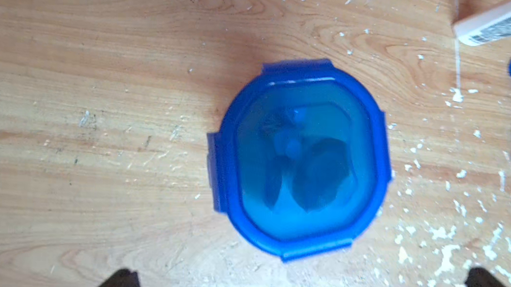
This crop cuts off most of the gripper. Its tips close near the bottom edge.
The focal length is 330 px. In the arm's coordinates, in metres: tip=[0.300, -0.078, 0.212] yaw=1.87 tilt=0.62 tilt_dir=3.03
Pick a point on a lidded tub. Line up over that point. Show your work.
Lidded tub: at (300, 157)
Going straight down, the gripper lands at: (270, 232)
Error right in the picture ≈ 0.014 m
Error up in the picture ≈ 0.030 m
Picture right, in the arm's axes = (cos(yaw), sin(yaw)) = (cos(1.87), sin(1.87)) = (-0.295, 0.956)
Picture up, in the arm's axes = (-sin(yaw), cos(yaw)) = (-0.956, -0.295)
Move = error right · picture right + error up · picture up = 0.014 · (-0.295, 0.956) + 0.030 · (-0.956, -0.295) = (-0.033, 0.005) m
Goal = tip + move = (0.300, -0.078) + (-0.033, 0.005) = (0.267, -0.073) m
Distance to move = √((-0.033)² + 0.005²) = 0.033 m
Lined up already (within 0.02 m)? 0.033 ≥ 0.02, so no
